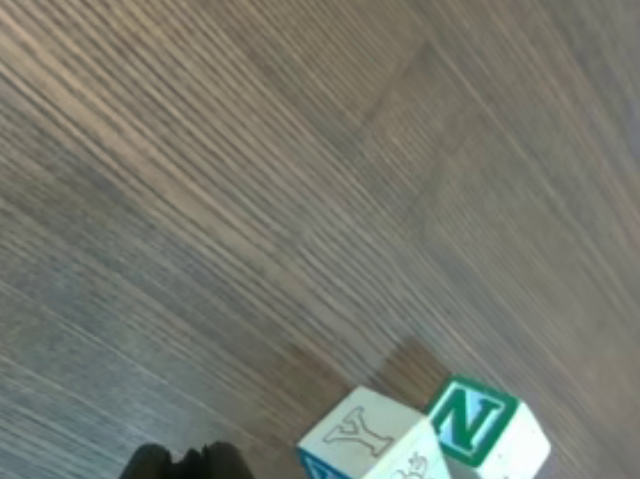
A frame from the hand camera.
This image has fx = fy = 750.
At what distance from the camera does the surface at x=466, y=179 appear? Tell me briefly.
Somewhere near 0.270 m.
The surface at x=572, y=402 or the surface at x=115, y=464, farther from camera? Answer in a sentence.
The surface at x=572, y=402 is deeper.
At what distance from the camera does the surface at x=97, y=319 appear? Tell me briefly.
Roughly 0.184 m from the viewpoint.
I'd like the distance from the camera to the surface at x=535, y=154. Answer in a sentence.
The depth is 0.293 m.
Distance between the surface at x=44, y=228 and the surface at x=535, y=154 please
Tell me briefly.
roughly 0.192 m
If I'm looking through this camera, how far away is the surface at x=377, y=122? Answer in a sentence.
It's about 0.236 m away.
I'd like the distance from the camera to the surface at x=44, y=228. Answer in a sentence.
The depth is 0.170 m.
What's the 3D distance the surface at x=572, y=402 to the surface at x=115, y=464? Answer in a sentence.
It's about 0.218 m.
